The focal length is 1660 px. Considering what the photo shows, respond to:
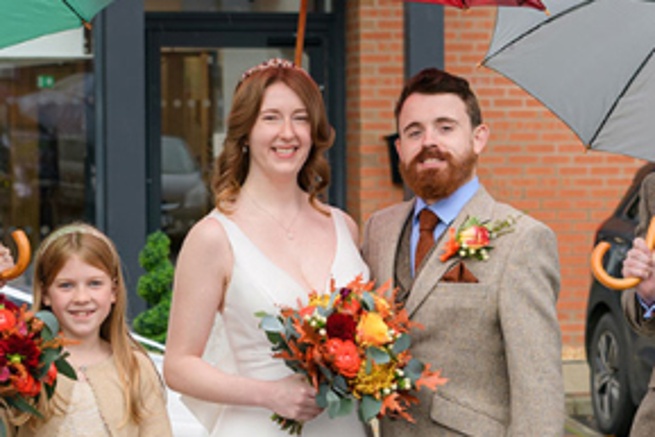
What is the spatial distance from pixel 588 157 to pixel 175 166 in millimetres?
3365

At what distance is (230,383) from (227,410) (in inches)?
6.8

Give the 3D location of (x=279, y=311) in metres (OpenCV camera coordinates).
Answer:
(-0.12, 0.23, 4.13)

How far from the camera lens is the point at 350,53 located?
13513 millimetres

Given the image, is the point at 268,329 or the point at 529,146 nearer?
the point at 268,329

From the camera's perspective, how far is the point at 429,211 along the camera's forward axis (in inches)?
173

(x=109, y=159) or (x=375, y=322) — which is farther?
(x=109, y=159)

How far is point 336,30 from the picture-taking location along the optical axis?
532 inches

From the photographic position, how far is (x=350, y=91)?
13.5 metres

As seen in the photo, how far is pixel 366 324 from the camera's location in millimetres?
3965

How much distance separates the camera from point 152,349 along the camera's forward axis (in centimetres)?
604

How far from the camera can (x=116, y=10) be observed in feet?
41.4

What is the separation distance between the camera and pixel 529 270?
419 centimetres

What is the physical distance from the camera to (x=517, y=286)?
4173mm

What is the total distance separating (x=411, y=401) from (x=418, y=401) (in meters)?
0.17

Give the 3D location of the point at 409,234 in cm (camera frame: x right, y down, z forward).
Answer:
(22, 4, 445)

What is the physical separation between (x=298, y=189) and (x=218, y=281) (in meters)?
0.35

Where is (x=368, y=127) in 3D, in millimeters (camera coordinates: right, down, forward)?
(324, -717, 13235)

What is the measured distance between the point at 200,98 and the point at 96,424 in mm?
8813

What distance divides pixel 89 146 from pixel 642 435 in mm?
8590

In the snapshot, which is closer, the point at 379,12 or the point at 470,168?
the point at 470,168
